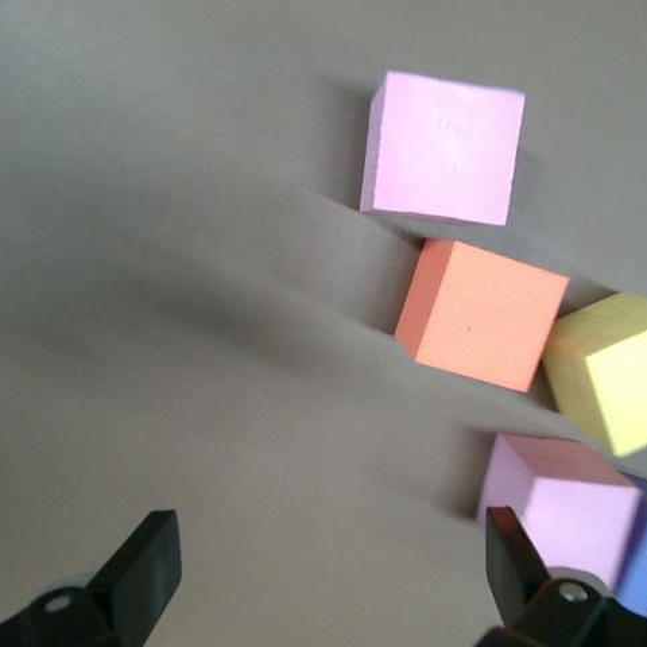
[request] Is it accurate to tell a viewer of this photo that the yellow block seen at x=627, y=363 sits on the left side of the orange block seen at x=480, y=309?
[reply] No
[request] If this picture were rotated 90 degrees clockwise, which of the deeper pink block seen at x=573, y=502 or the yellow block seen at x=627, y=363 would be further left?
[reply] The deeper pink block
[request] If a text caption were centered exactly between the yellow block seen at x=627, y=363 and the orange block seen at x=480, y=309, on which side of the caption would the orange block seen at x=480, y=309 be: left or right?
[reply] Left
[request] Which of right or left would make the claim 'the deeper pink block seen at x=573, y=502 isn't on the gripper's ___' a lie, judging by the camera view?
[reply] Right
